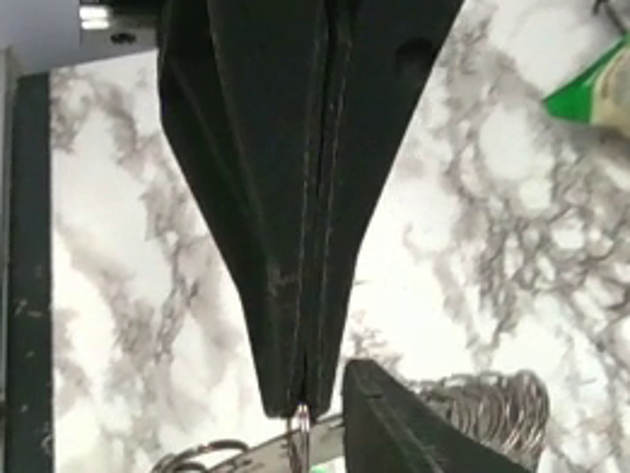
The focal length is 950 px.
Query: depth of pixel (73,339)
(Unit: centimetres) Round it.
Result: 64
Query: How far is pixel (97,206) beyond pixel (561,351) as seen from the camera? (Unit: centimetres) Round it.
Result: 11
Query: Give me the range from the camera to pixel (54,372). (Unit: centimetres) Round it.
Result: 62
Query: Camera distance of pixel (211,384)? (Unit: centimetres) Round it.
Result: 61
